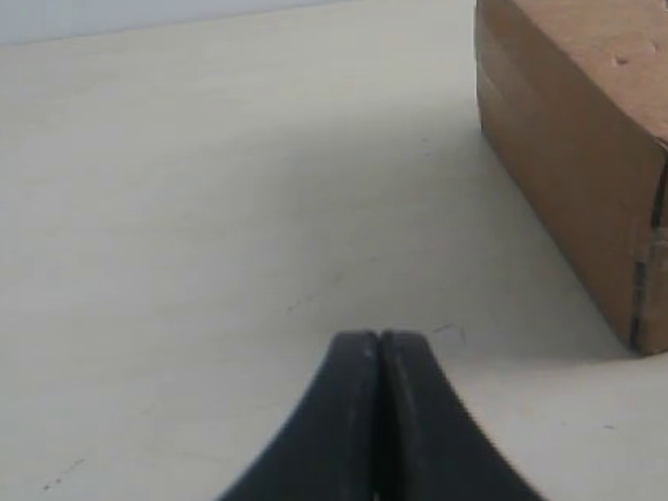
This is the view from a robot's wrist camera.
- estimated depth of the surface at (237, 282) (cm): 40.1
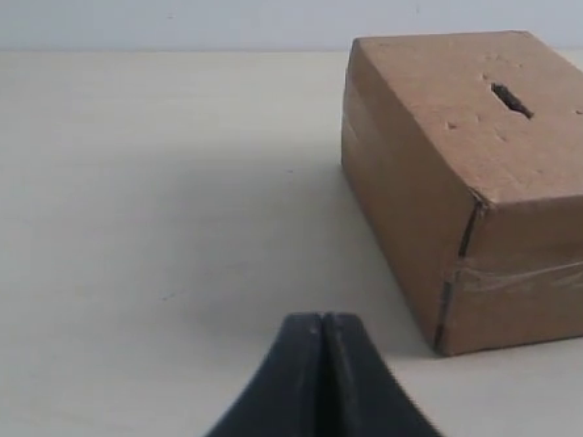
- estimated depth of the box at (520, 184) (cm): 28.9
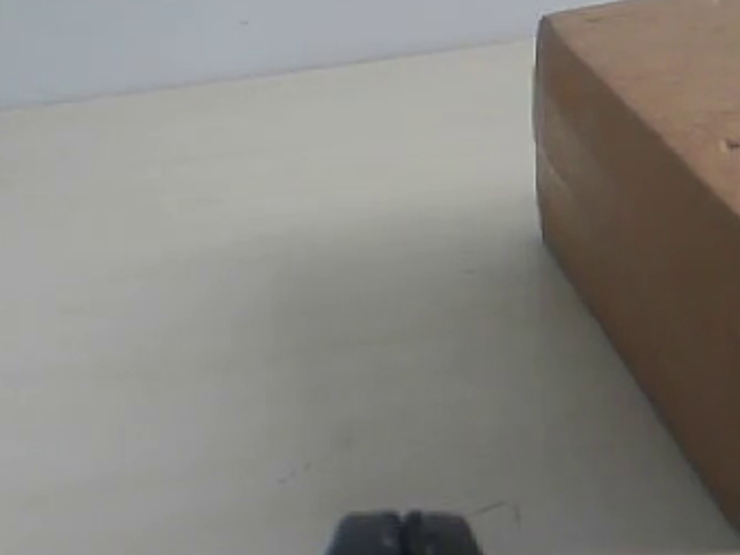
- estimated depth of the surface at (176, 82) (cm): 67.2
